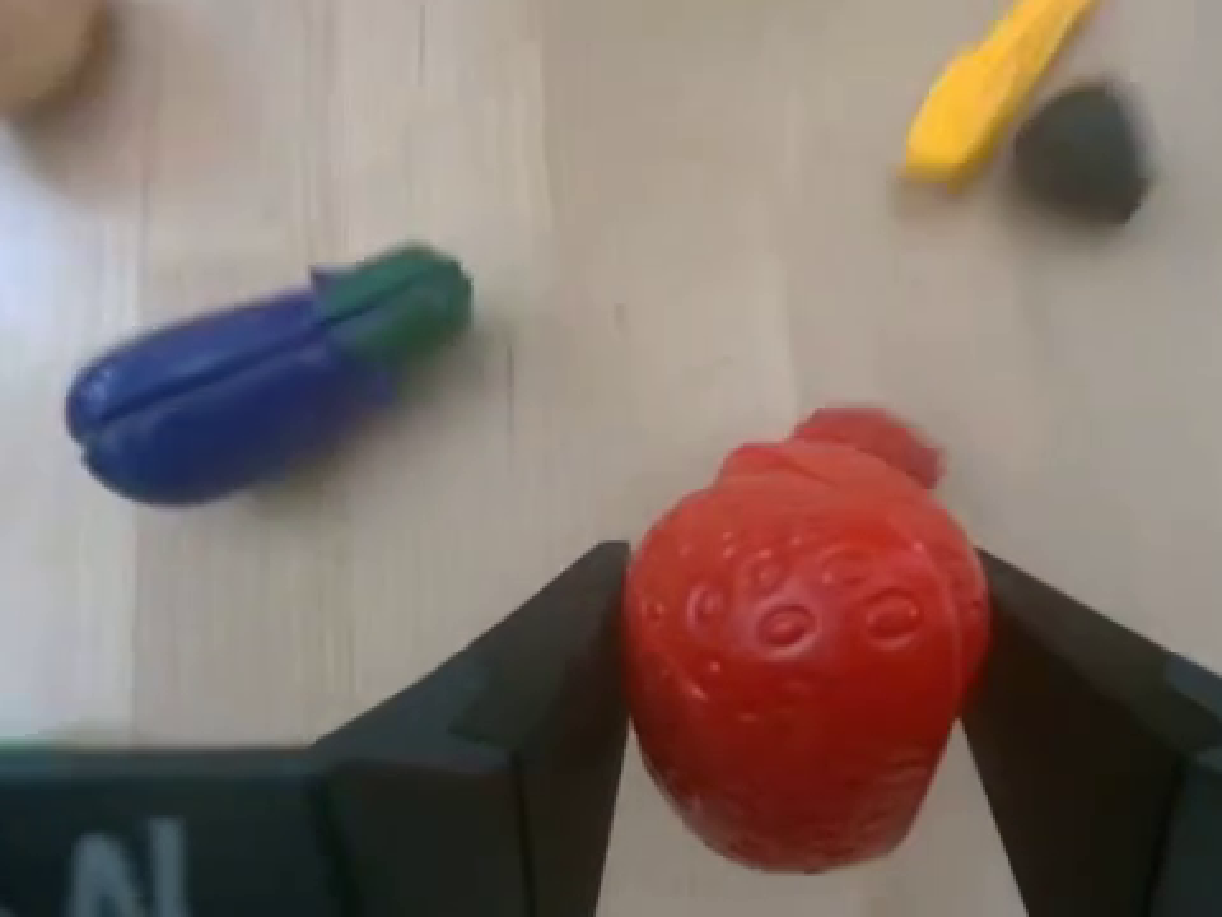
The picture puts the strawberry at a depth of 7.8 cm.
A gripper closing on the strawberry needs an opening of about 3.8 cm.
